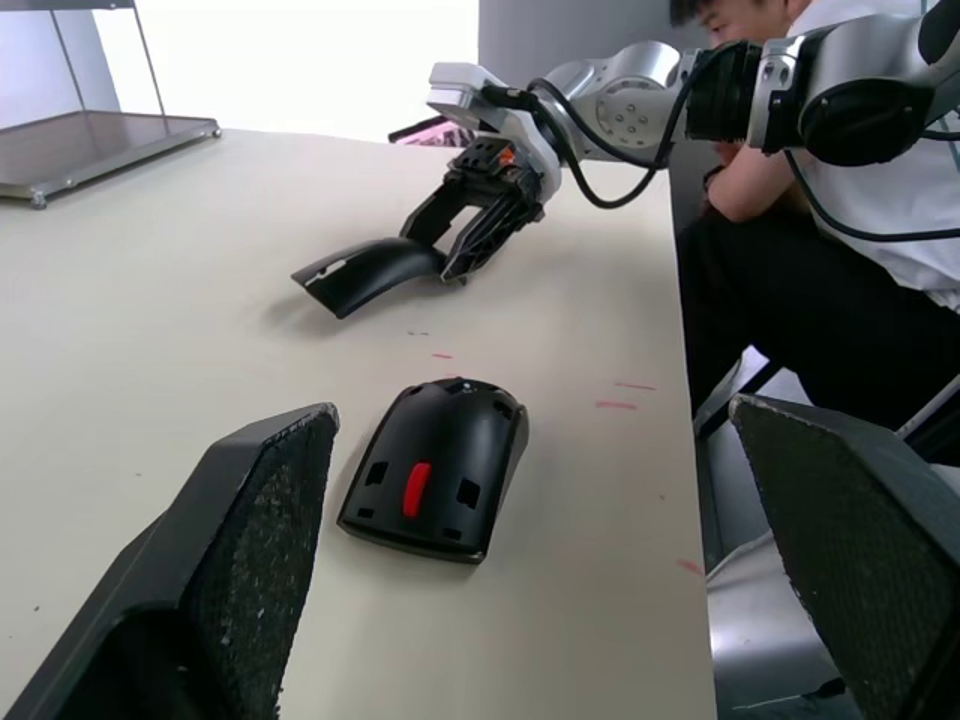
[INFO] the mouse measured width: 5.8 centimeters
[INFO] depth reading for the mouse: 22.5 centimeters
